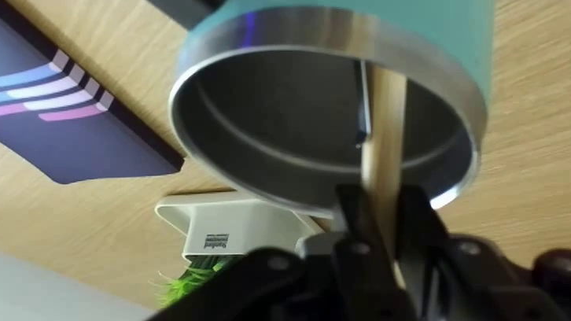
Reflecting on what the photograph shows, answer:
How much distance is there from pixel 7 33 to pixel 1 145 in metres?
0.196

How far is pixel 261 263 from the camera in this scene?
11.9 cm

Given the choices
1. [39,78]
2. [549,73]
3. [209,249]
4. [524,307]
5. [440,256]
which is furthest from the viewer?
[209,249]

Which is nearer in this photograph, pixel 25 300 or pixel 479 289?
pixel 479 289

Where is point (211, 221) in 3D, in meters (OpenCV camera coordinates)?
(-0.064, 0.052, 0.495)

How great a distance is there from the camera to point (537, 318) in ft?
0.317

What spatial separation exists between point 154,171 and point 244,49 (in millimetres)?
326

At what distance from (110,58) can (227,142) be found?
183mm

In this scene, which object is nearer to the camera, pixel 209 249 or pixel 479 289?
pixel 479 289

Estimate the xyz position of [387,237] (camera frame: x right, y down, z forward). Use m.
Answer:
(0.029, 0.022, 0.165)

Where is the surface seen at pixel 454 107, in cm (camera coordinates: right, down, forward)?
(4.2, -1.3, 14.4)

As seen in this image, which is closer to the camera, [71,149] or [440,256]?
[440,256]

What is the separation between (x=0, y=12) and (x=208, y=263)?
250 millimetres

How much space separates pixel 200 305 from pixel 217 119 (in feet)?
0.324

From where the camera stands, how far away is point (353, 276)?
0.114 meters

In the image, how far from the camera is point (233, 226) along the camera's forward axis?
48.0 cm

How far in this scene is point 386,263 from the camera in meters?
0.122

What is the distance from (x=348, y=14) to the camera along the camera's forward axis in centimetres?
13.9

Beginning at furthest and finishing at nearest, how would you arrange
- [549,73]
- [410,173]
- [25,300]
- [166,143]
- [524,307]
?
1. [25,300]
2. [166,143]
3. [549,73]
4. [410,173]
5. [524,307]

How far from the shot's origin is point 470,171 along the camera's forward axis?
0.547ft

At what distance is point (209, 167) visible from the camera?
0.196 metres

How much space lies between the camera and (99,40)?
0.337 meters

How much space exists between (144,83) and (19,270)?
2.171ft
